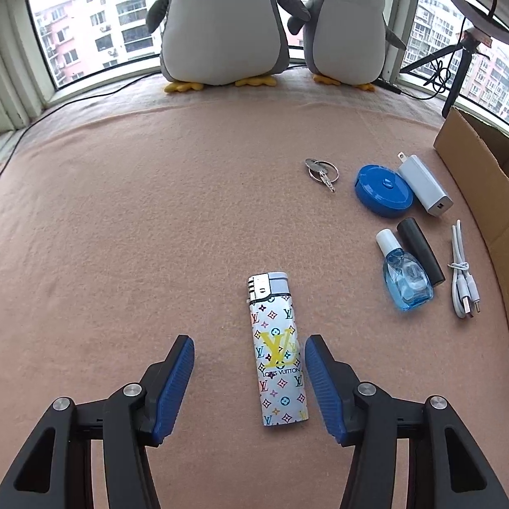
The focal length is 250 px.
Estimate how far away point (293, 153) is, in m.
0.196
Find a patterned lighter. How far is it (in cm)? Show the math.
Position in the image: (272, 310)
Endpoints: (254, 351), (299, 345)
Span in the image = √((299 - 254)² + (351 - 345)²) = 45 px
True span ≈ 2.2 cm
Distance = focal length · true span / span in the image = 250 · 2.2 / 45 = 12.2 cm
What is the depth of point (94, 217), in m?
0.170
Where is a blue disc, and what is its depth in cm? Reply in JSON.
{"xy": [382, 191], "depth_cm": 16.3}
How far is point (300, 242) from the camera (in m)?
0.157
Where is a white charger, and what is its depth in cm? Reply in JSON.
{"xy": [414, 172], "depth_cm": 16.0}
